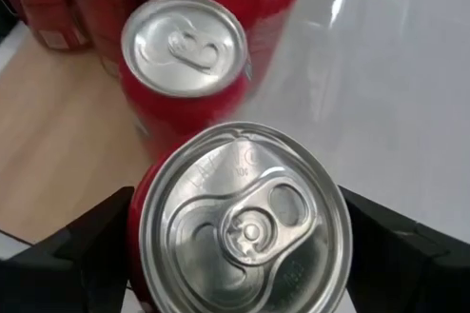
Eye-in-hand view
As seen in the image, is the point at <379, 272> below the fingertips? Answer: yes
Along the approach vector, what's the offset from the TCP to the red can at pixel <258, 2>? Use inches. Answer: 3.0 in
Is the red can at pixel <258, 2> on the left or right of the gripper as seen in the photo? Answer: right
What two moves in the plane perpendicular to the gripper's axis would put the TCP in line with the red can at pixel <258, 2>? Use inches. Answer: right by 0.7 in; up by 2.9 in
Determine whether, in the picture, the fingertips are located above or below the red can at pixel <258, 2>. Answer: below
